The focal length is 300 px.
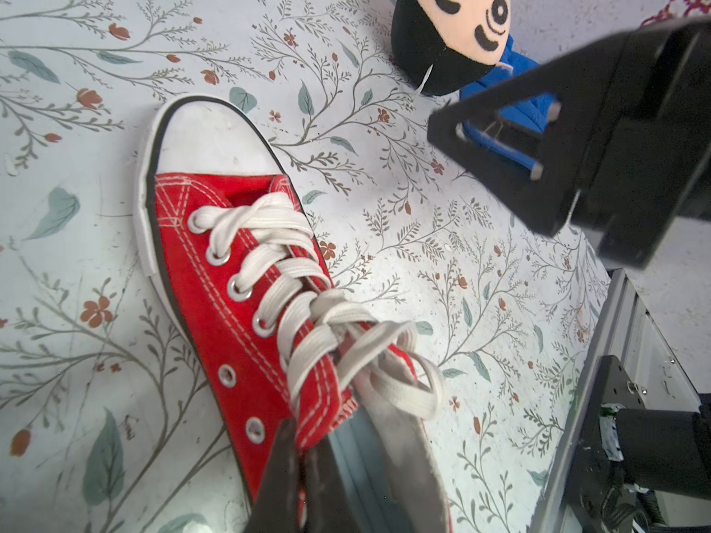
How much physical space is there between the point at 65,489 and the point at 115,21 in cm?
22.7

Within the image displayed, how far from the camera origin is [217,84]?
0.189 metres

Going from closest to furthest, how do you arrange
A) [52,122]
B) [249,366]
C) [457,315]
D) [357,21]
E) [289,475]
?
1. [289,475]
2. [249,366]
3. [52,122]
4. [457,315]
5. [357,21]

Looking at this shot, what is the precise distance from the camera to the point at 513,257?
359 mm

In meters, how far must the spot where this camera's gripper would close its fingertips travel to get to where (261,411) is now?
0.018

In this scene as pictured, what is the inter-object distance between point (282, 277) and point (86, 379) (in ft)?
0.294

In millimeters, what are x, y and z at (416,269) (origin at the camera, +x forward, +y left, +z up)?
(251, -46, -2)

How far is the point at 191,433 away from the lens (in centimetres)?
12.2

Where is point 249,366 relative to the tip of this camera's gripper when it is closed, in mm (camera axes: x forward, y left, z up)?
(5, 22, 17)

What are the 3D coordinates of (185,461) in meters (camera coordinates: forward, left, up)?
(0.117, 0.072, -0.078)

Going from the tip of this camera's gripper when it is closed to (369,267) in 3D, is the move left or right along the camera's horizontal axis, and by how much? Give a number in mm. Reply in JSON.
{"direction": "right", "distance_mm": 23}

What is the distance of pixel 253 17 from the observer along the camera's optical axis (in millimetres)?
231

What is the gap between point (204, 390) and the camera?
12.9 centimetres

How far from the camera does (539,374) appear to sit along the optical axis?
0.321 m

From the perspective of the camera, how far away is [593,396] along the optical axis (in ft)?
1.177

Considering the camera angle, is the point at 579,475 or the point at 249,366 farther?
the point at 579,475

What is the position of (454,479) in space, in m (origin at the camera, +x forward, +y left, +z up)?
(0.214, -0.064, -0.133)

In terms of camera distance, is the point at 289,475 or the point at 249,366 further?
the point at 249,366

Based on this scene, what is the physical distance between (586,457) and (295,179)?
34.0cm

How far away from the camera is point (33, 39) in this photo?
12.7 cm

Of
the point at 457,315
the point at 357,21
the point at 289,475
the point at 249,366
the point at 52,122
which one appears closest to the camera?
the point at 289,475

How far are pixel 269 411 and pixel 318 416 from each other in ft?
0.104

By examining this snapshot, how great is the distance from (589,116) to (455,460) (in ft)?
0.660

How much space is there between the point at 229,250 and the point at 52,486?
101mm

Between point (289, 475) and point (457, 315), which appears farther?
point (457, 315)

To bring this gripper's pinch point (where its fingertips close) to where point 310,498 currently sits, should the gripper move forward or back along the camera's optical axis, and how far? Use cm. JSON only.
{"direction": "back", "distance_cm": 3.0}

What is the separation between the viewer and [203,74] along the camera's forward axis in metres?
0.184
